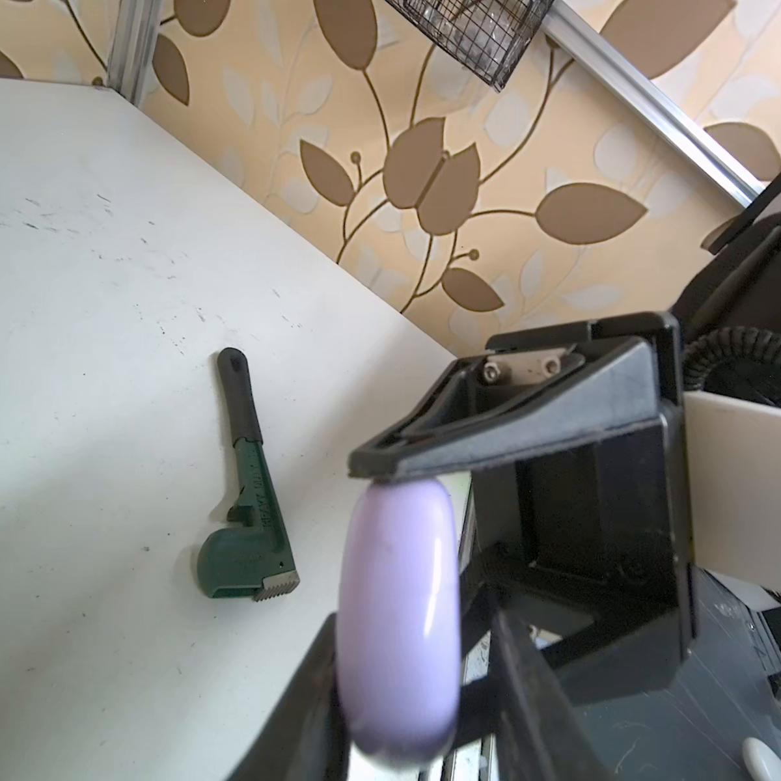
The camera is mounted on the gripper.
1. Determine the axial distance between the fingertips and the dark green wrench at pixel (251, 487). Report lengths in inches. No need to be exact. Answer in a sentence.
In the gripper's forward direction, the gap from the tips to the dark green wrench at pixel (251, 487) measures 8 inches.
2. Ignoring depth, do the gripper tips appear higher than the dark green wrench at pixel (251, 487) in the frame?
No.
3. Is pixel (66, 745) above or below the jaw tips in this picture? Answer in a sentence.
In the picture, pixel (66, 745) is below the jaw tips.
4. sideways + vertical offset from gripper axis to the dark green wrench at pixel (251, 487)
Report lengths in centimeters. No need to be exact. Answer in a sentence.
The alignment correction needed for the dark green wrench at pixel (251, 487) in the gripper frame is 13 centimeters to the left and 12 centimeters down.
